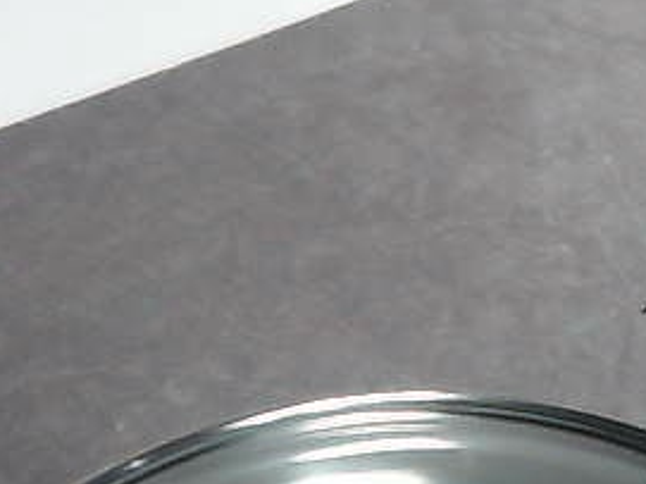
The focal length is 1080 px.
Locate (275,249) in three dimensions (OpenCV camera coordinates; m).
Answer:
(-0.020, 0.003, 0.465)

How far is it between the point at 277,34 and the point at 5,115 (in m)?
0.17

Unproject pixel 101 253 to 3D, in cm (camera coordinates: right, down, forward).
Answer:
(-9.1, 0.5, 45.8)

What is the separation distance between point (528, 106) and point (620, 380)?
0.21m

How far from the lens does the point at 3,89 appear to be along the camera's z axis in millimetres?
530

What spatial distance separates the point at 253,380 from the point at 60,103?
0.22 meters

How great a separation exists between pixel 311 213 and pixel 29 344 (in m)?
0.14

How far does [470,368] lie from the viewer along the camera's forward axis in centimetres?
40.7

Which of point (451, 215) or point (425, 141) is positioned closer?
point (451, 215)

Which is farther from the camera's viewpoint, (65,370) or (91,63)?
(91,63)

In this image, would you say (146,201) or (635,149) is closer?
(146,201)

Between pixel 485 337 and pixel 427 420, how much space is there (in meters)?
0.24

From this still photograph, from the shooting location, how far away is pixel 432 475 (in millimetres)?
179

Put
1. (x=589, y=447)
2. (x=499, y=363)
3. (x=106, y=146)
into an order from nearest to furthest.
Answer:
1. (x=589, y=447)
2. (x=499, y=363)
3. (x=106, y=146)

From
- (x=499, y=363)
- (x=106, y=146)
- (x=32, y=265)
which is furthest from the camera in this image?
(x=106, y=146)

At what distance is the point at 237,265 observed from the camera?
0.45m

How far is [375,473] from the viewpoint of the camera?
0.18 metres

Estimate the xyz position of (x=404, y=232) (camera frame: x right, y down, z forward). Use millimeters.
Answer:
(36, -4, 478)

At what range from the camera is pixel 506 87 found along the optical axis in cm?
59.5

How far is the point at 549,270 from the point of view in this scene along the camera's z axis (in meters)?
0.46

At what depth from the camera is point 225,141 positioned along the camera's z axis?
0.54 metres

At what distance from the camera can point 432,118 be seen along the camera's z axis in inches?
22.19

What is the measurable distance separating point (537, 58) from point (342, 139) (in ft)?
0.49
